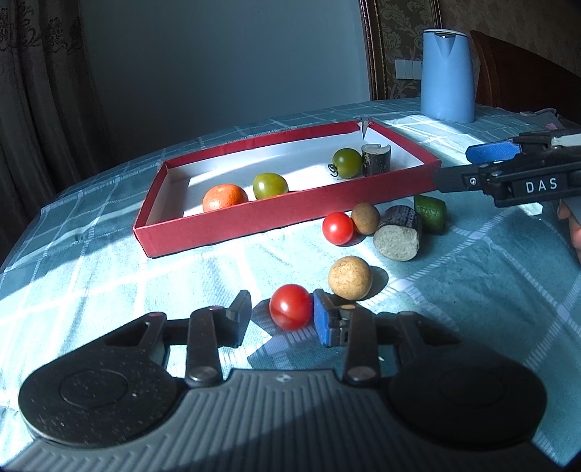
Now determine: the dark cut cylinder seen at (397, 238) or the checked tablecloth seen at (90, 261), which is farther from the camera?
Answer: The checked tablecloth
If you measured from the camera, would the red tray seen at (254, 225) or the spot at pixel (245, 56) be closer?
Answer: The red tray seen at (254, 225)
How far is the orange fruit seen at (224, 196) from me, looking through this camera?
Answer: 24.1 centimeters
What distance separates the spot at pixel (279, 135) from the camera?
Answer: 38.5 centimeters
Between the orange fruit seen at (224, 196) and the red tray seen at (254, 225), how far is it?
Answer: 3.9 centimeters
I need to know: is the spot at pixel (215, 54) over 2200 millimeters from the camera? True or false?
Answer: False
